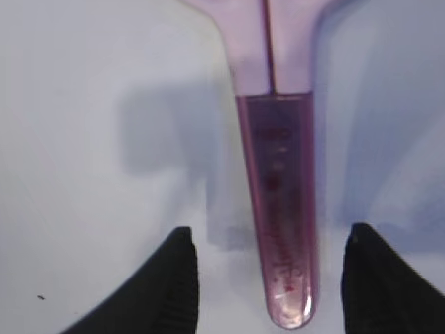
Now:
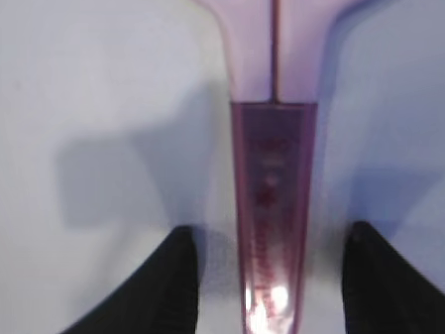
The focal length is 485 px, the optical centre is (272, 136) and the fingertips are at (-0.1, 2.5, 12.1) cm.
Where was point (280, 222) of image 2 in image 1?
[288, 203]
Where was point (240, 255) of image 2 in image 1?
[257, 233]
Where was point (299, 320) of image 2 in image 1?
[316, 295]
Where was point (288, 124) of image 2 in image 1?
[288, 113]
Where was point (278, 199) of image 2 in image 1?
[284, 183]
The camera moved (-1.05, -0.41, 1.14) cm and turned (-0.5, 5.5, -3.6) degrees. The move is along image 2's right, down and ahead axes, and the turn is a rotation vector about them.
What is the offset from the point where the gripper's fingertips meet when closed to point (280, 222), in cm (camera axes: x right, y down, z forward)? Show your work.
Match in image 1: (288, 203)
Lens distortion: small
Without the rotation = (288, 203) rotated by (0.5, -5.5, 3.6) degrees = (237, 198)
Shift in x = 237 - 280 = -43 px
Pixels from centre = 237 - 272 = -35 px
Depth = (focal length · move right - pixels from centre · move ahead) / shift = (485 · (-1.05) - (-35) · 1.14) / (-43) = (-509.25 - (-39.9)) / (-43) = -469.35 / (-43) = 10.9 cm
Right of the camera = (x - centre x) · depth / focal length = (280 - 272) · 10.9 / 485 = 0.2 cm
Down from the camera = (y - centre y) · depth / focal length = (222 - 136) · 10.9 / 485 = 1.9 cm
Offset = (right, down, depth) - fingertips = (0.2, 1.9, 10.9) - (-0.1, 2.5, 12.1) = (0.3, -0.6, -1.2) cm
Would the fingertips close on that exact spot? maybe
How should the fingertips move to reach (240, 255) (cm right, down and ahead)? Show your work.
Match in image 1: (257, 233)
Lens distortion: small
Without the rotation = (257, 233) rotated by (0.5, -5.5, 3.6) degrees = (204, 227)
Shift in x = 204 - 240 = -36 px
Pixels from centre = 204 - 272 = -68 px
Depth = (focal length · move right - pixels from centre · move ahead) / shift = (485 · (-1.05) - (-68) · 1.14) / (-36) = (-509.25 - (-77.52)) / (-36) = -431.73 / (-36) = 12.0 cm
Right of the camera = (x - centre x) · depth / focal length = (240 - 272) · 12.0 / 485 = -0.8 cm
Down from the camera = (y - centre y) · depth / focal length = (255 - 136) · 12.0 / 485 = 2.9 cm
Offset = (right, down, depth) - fingertips = (-0.8, 2.9, 12.0) - (-0.1, 2.5, 12.1) = (-0.7, 0.4, -0.1) cm
Would the fingertips close on that exact spot? yes
